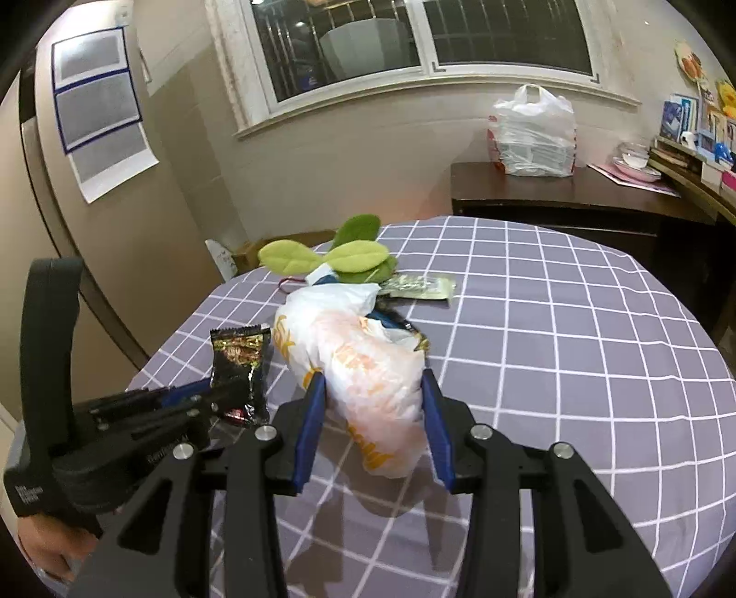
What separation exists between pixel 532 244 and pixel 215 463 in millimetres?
323

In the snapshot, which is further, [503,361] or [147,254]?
[147,254]

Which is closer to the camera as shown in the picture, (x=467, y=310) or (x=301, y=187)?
(x=467, y=310)

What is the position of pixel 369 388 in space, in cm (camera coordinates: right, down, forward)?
(0.0, 3.2, 10.8)

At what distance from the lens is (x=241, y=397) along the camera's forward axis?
167mm

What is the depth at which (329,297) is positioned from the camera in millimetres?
157

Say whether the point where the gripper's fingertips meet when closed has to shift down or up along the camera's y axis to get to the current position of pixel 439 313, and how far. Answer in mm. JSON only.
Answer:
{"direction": "up", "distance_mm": 31}

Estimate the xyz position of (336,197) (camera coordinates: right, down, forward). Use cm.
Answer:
(-13.2, -44.2, 107.4)

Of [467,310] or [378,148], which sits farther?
[378,148]

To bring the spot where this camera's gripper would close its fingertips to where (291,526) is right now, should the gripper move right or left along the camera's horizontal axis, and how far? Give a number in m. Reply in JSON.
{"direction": "left", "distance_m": 0.043}

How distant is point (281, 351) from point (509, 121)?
2.617 feet

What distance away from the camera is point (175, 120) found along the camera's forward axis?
92.5cm

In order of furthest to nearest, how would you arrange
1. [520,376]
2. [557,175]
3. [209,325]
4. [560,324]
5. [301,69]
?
[301,69]
[557,175]
[209,325]
[560,324]
[520,376]

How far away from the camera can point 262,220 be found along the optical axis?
4.021 ft

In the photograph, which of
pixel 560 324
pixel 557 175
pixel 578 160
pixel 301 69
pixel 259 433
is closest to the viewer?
pixel 259 433

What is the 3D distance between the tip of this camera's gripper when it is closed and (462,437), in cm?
6.0

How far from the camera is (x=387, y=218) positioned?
3.551 feet

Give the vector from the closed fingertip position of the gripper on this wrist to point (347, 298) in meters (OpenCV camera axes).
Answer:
(-0.014, -0.041, 0.031)

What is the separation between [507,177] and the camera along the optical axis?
643 mm

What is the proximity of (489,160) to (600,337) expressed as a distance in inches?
34.75

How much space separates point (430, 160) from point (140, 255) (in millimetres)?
995

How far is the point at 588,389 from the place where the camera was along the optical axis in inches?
5.29

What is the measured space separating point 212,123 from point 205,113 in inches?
2.86

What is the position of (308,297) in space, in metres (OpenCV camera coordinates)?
(-0.034, -0.006, 0.157)

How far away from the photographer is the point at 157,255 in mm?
689

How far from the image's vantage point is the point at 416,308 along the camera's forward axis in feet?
0.754

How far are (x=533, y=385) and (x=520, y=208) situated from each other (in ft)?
1.710
